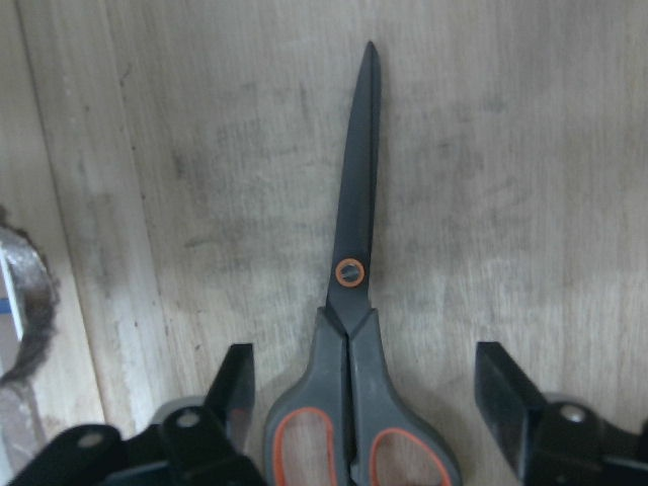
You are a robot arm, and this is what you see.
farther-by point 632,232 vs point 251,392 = 4.4 centimetres
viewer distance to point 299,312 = 18.5 centimetres
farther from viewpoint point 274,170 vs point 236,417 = Point 274,170
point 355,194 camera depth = 17.1 centimetres
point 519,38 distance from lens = 16.7 centimetres
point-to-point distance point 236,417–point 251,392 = 2.0 centimetres
